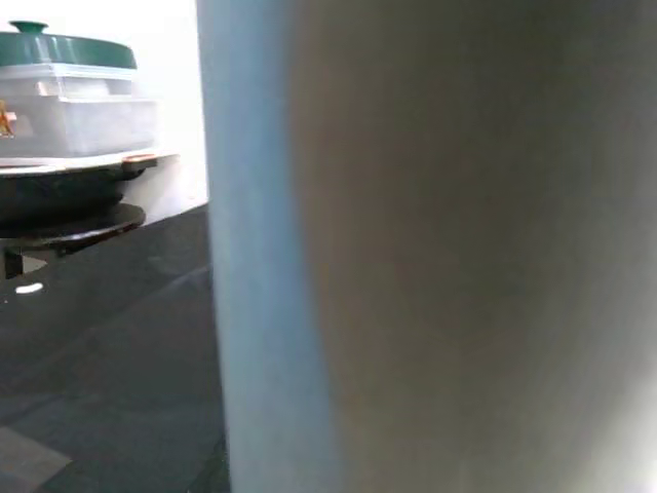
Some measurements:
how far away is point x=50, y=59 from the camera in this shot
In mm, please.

488mm

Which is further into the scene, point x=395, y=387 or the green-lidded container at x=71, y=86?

the green-lidded container at x=71, y=86

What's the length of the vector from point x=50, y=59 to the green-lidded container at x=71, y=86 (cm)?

3.4cm

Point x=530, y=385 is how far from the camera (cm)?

6.6cm

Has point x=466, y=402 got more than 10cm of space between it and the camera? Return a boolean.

false

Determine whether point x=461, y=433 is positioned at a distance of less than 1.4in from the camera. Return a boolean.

false

